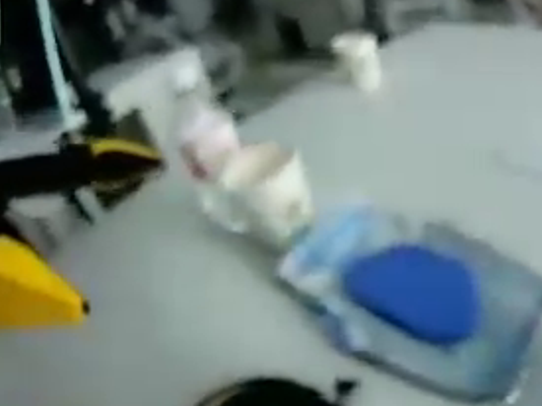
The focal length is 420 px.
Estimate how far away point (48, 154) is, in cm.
20.7
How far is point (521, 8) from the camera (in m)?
1.549
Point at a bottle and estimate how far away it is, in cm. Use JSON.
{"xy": [205, 135], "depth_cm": 36.8}
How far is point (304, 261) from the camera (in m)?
0.342
